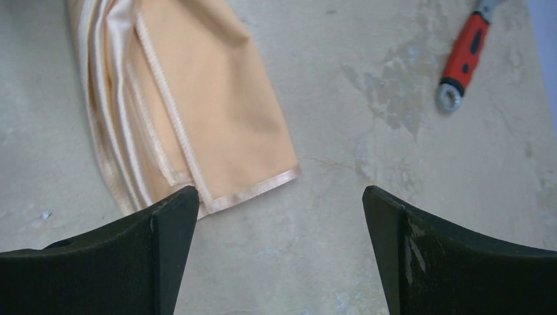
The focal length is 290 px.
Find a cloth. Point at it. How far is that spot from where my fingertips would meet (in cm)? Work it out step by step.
Where the fingertips would meet: pixel (280, 191), depth ≈ 15.0 cm
Cloth: pixel (188, 125), depth ≈ 22.6 cm
Ahead = object depth - fingertip depth = 22.6 - 15.0 = 7.6 cm
Right of the fingertips ≈ -7.4 cm
Down from the fingertips ≈ -4.5 cm
Total distance = √(ahead² + right² + down²) = √(7.6² + (-7.4)² + (-4.5)²) = 11.5 cm
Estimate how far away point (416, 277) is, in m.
0.092
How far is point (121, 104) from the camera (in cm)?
20.5
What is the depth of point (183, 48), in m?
0.226
